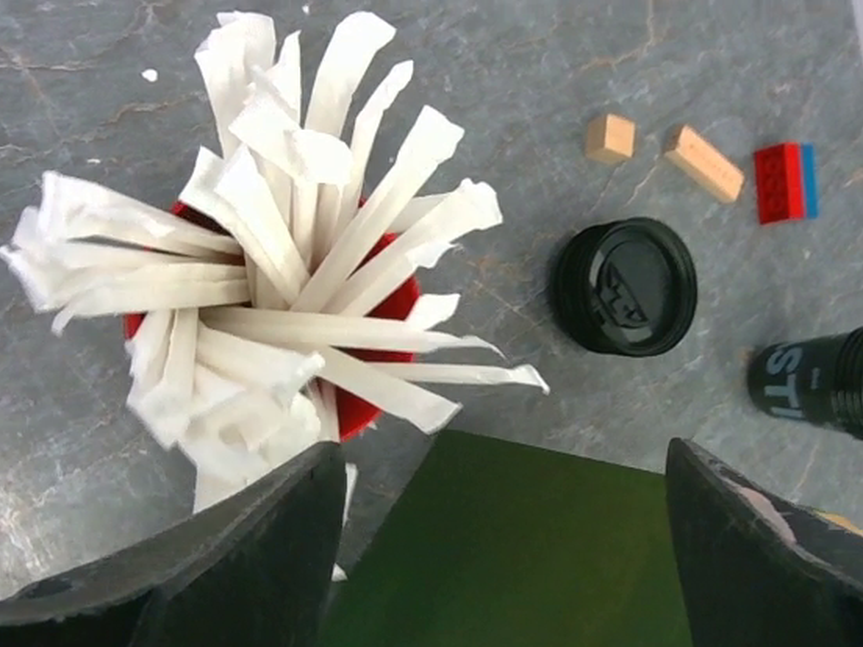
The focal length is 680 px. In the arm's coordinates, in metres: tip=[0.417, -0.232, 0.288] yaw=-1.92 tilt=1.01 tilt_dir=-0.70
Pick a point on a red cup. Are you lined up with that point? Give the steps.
Red cup: pixel (355, 418)
Going straight down, the gripper lands at: (273, 418)
Gap right in the image ≈ 0.006 m
Gap up in the image ≈ 0.004 m
Image right, in the arm's axes = (cos(yaw), sin(yaw)) = (cos(-1.92), sin(-1.92)) = (-0.342, -0.940)
Image up, in the arm's axes = (-sin(yaw), cos(yaw)) = (0.940, -0.342)
Move = gap right * image right + gap up * image up = 0.006 * (-0.342, -0.940) + 0.004 * (0.940, -0.342) = (0.002, -0.007) m
Target = tip + move = (0.417, -0.232) + (0.002, -0.007) = (0.419, -0.239) m
Distance to move = sqrt(0.002^2 + (-0.007)^2) = 0.007 m
Lined up (within 0.02 m)? 0.007 < 0.02, so yes
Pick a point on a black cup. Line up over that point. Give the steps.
Black cup: pixel (843, 382)
Going straight down, the gripper lands at: (273, 418)
Gap right in the image ≈ 0.382 m
Gap up in the image ≈ 0.022 m
Image right, in the arm's axes = (cos(yaw), sin(yaw)) = (cos(-1.92), sin(-1.92)) = (-0.342, -0.940)
Image up, in the arm's axes = (-sin(yaw), cos(yaw)) = (0.940, -0.342)
Move = gap right * image right + gap up * image up = 0.382 * (-0.342, -0.940) + 0.022 * (0.940, -0.342) = (-0.110, -0.367) m
Target = tip + move = (0.417, -0.232) + (-0.110, -0.367) = (0.307, -0.599) m
Distance to move = sqrt((-0.110)^2 + (-0.367)^2) = 0.383 m
Lined up before the move (within 0.02 m)? 0.383 >= 0.02, so no
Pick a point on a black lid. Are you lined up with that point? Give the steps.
Black lid: pixel (626, 282)
Going straight down, the gripper lands at: (273, 418)
Gap right in the image ≈ 0.218 m
Gap up in the image ≈ 0.089 m
Image right, in the arm's axes = (cos(yaw), sin(yaw)) = (cos(-1.92), sin(-1.92)) = (-0.342, -0.940)
Image up, in the arm's axes = (-sin(yaw), cos(yaw)) = (0.940, -0.342)
Move = gap right * image right + gap up * image up = 0.218 * (-0.342, -0.940) + 0.089 * (0.940, -0.342) = (0.009, -0.235) m
Target = tip + move = (0.417, -0.232) + (0.009, -0.235) = (0.426, -0.467) m
Distance to move = sqrt(0.009^2 + (-0.235)^2) = 0.235 m
Lined up (within 0.02 m)? 0.235 >= 0.02, so no
